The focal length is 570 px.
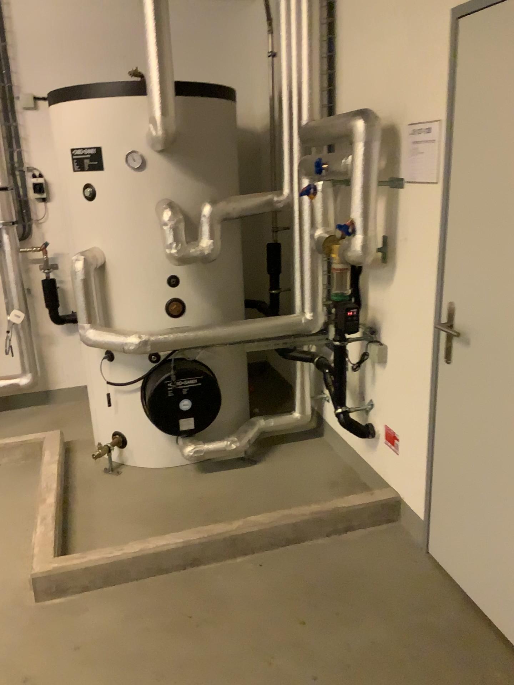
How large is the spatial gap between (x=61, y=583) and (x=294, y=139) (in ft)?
7.33

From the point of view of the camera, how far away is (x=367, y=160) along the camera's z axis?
221 cm

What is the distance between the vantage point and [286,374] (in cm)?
412

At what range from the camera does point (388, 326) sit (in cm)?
253

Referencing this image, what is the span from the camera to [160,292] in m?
2.87

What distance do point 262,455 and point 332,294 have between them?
1.12m

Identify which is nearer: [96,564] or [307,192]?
[96,564]

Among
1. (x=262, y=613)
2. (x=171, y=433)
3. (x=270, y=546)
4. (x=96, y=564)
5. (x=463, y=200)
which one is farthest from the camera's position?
(x=171, y=433)

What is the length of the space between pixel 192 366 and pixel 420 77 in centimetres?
169

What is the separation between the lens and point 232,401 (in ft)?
10.7

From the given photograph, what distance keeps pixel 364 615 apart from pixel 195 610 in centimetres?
62

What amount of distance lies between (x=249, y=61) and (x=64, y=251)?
181 centimetres

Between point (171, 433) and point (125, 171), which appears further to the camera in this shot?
point (171, 433)

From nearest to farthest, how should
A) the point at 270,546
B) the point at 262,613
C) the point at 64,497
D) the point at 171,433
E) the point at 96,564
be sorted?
the point at 262,613 → the point at 96,564 → the point at 270,546 → the point at 64,497 → the point at 171,433

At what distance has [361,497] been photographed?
102 inches

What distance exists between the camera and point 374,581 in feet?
7.32

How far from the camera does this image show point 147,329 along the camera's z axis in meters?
2.84

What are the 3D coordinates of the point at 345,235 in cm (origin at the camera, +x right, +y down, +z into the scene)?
(37, -41, 233)

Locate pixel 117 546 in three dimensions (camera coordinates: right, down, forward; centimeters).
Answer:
(-57, 87, 235)

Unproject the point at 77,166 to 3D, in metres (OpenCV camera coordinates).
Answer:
(-0.88, -0.84, 2.82)

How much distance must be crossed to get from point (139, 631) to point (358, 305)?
157 cm

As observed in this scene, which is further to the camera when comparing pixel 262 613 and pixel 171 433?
pixel 171 433

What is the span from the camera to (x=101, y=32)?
350 cm
